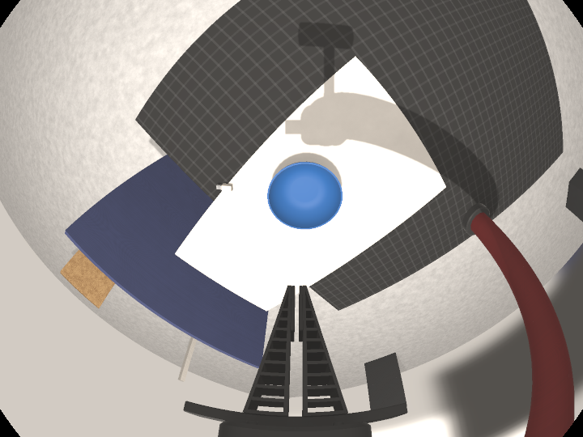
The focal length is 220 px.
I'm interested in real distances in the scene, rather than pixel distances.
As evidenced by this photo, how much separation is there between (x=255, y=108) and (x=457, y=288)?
2.368 m

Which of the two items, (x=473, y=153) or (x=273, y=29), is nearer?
(x=273, y=29)

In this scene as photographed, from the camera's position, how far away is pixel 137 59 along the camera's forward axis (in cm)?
75.0

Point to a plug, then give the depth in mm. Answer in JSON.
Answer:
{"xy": [225, 187], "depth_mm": 408}

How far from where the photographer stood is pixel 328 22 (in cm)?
25.0

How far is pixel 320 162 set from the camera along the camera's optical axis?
389mm

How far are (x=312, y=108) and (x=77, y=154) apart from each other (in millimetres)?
1845

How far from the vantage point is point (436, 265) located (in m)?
1.478

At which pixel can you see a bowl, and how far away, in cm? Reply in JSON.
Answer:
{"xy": [304, 195], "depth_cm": 42.2}

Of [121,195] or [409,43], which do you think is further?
[121,195]

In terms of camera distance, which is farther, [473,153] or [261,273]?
[261,273]

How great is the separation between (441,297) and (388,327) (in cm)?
66.1

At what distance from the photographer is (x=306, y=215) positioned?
43.4 cm

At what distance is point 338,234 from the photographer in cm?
47.5

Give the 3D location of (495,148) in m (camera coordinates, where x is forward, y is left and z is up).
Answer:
(0.333, -0.488, 0.167)

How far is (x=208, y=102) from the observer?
0.332 metres

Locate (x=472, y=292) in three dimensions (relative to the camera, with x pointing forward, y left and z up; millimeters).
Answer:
(1724, -2018, -826)

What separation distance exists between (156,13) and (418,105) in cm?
133.0

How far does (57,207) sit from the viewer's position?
51.29 inches
